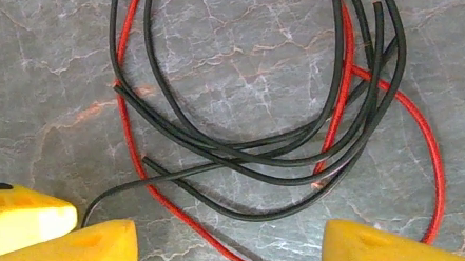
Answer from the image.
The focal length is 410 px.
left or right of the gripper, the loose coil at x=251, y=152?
Right, that's it.
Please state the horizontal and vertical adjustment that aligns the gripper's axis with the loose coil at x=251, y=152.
Move the gripper 1.0cm to the right and 4.0cm down.
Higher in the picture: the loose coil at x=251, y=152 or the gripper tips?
In the picture, the loose coil at x=251, y=152 appears higher than the gripper tips.
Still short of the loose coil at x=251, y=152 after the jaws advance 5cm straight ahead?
Yes
